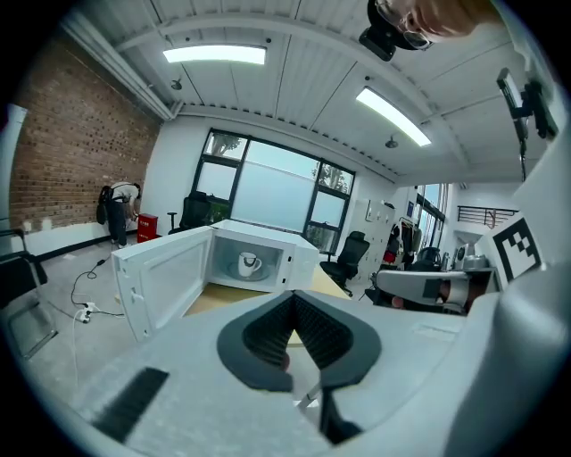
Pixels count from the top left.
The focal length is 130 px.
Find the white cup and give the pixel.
column 248, row 263

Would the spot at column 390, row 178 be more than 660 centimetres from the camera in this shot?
No.

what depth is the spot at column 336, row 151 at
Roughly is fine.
It's about 262 centimetres away.

